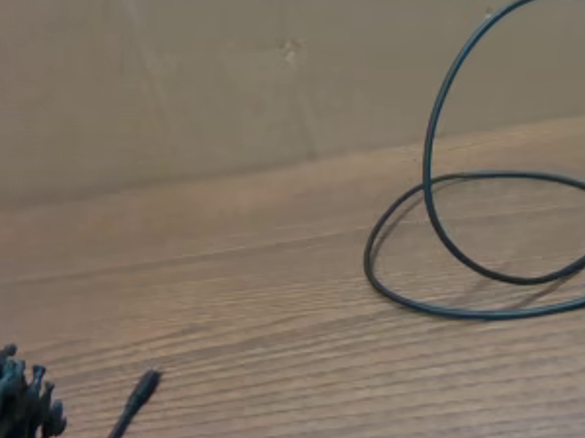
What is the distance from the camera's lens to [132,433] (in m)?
0.385

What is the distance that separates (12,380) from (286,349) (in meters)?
0.322

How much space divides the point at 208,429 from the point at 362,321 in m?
0.111

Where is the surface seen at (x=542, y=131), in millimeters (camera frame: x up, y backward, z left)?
(80, -561, -232)

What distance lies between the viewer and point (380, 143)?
2.093 feet

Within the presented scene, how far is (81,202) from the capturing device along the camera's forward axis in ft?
2.428

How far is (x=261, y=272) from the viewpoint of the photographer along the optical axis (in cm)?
49.5

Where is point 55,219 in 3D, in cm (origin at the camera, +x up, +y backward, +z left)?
(0.1, -71.4, 25.1)

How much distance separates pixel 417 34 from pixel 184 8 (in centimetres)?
22.7

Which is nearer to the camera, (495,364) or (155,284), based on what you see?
(495,364)

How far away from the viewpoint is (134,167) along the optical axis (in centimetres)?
73.0

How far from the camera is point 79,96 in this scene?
2.291ft

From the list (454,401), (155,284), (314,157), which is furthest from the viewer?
(314,157)

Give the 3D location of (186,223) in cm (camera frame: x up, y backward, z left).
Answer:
(-0.3, -60.8, 9.6)

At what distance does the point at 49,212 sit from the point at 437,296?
0.490m

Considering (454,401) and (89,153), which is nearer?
(454,401)

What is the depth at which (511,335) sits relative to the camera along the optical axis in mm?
356

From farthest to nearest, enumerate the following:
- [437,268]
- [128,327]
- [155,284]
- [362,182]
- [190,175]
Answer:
[190,175]
[362,182]
[155,284]
[128,327]
[437,268]

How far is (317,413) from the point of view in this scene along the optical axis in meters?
0.354

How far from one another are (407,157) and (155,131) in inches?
10.89

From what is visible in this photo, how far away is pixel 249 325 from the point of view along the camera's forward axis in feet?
1.451

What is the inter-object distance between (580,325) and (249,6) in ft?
1.365

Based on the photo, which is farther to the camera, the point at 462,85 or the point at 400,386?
the point at 462,85
